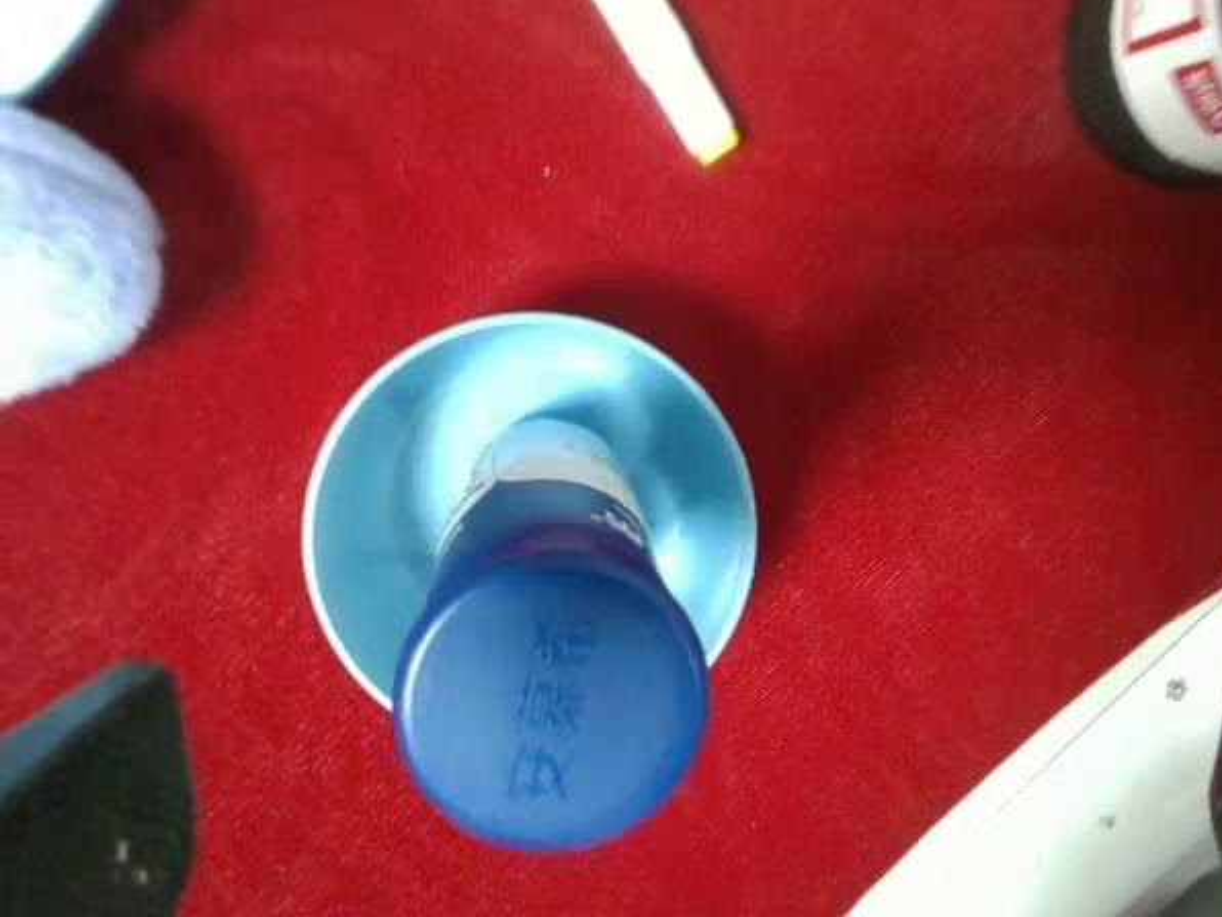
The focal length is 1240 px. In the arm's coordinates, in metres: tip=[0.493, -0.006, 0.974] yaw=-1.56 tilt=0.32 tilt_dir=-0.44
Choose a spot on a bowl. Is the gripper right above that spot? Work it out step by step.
Bowl: pixel (380, 528)
Going straight down, the gripper lands at: (615, 552)
Error right in the picture ≈ -0.052 m
Error up in the picture ≈ -0.024 m
Picture right, in the arm's axes = (cos(yaw), sin(yaw)) = (cos(-1.56), sin(-1.56)) = (0.011, -1.000)
Picture up, in the arm's axes = (-sin(yaw), cos(yaw)) = (1.000, 0.011)
Move = error right × picture right + error up × picture up = -0.052 × (0.011, -1.000) + (-0.024) × (1.000, 0.011) = (-0.025, 0.052) m
Goal = tip + move = (0.493, -0.006) + (-0.025, 0.052) = (0.468, 0.046) m
Distance to move = √((-0.025)² + 0.052²) = 0.058 m
Lined up (within 0.02 m)? 0.058 ≥ 0.02, so no
